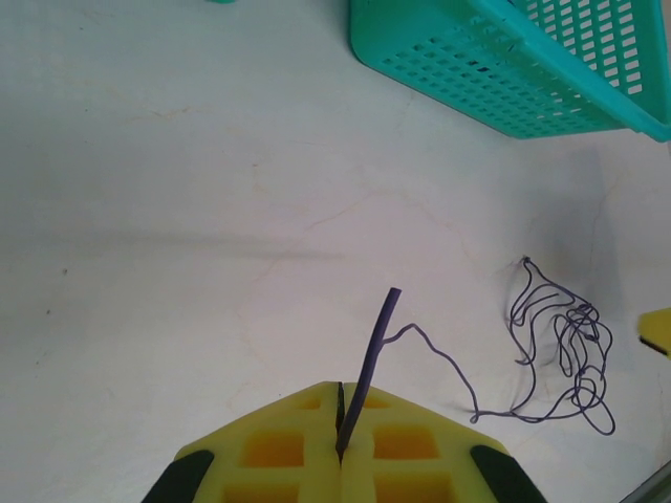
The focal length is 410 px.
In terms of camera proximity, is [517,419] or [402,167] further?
[517,419]

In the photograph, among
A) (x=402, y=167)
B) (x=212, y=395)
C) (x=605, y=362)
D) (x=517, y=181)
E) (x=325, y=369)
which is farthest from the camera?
(x=605, y=362)

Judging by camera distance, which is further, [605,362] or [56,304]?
[605,362]

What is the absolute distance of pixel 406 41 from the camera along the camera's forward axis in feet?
0.754

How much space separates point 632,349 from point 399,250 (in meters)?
0.346

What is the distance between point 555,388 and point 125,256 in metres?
0.342

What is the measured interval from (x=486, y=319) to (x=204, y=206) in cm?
21.8

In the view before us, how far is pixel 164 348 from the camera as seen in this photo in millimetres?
177

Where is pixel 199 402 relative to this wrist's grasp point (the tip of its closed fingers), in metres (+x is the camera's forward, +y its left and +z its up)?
(0.088, 0.062, -0.033)

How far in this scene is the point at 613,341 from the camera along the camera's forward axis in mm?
417

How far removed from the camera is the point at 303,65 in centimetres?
24.3

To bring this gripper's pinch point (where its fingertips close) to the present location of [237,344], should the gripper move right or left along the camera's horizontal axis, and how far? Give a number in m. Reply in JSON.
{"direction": "left", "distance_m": 0.048}

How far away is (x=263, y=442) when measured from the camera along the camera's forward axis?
0.236ft

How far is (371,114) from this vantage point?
26.9 centimetres

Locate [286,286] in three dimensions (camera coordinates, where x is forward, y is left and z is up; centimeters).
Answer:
(21.5, 2.6, -1.9)

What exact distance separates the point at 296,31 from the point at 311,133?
63mm

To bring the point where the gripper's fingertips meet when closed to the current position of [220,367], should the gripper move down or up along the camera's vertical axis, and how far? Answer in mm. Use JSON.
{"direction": "down", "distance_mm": 19}

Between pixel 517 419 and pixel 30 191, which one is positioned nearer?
pixel 30 191

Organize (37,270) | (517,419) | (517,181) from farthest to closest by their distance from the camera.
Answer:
(517,181), (517,419), (37,270)

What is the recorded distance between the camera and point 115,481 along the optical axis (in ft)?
0.524

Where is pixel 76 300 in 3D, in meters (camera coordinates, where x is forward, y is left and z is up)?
(0.161, 0.103, -0.019)

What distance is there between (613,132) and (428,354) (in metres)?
0.424

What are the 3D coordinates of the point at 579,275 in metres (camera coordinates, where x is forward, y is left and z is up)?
(0.397, -0.236, -0.023)

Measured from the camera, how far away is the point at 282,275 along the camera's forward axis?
0.215 meters

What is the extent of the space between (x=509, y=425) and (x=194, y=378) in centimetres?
23.6

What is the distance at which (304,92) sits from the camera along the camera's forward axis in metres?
0.240

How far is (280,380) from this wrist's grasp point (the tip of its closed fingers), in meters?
0.120
